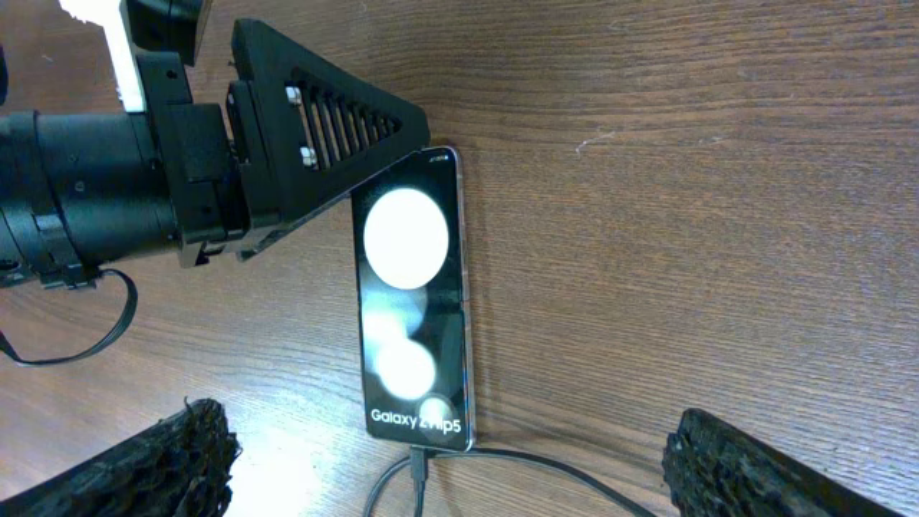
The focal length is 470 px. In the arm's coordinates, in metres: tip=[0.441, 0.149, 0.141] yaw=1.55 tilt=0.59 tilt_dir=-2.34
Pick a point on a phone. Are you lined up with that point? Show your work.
Phone: at (407, 203)
Going straight down, the gripper lands at: (590, 317)
Gap right in the image ≈ -0.099 m
Gap up in the image ≈ 0.058 m
Image right, in the arm's axes = (cos(yaw), sin(yaw)) = (cos(1.55), sin(1.55)) = (0.021, 1.000)
Image up, in the arm's axes = (-sin(yaw), cos(yaw)) = (-1.000, 0.021)
Move = gap right × image right + gap up × image up = -0.099 × (0.021, 1.000) + 0.058 × (-1.000, 0.021) = (-0.060, -0.098) m
Target = tip + move = (0.441, 0.149) + (-0.060, -0.098) = (0.381, 0.051) m
Distance to move = √((-0.060)² + (-0.098)²) = 0.115 m
Lined up (within 0.02 m)? 0.115 ≥ 0.02, so no
